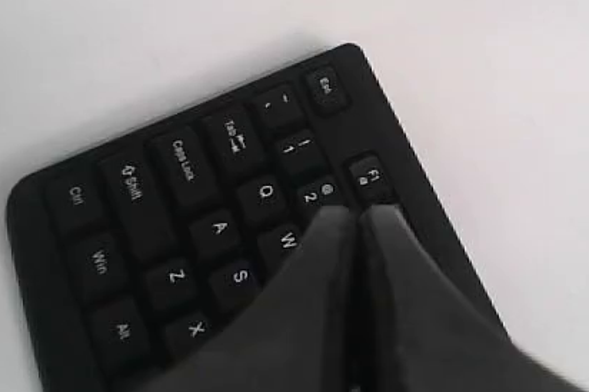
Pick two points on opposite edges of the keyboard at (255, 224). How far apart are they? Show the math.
Actual size ~ 14.4 cm
Endpoints: (19, 285), (428, 181)
Apparent size = sqrt((428 - 19)**2 + (285 - 181)**2) = 422 px
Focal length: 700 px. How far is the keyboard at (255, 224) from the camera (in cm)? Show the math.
Depth = focal length * actual size / apparent size = 700 * 14.4 / 422 = 23.9 cm
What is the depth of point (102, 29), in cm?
28.2
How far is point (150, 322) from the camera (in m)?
0.232
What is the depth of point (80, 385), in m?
0.228
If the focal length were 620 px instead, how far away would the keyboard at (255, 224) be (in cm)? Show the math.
Depth = focal length * actual size / apparent size = 620 * 14.4 / 422 = 21.2 cm
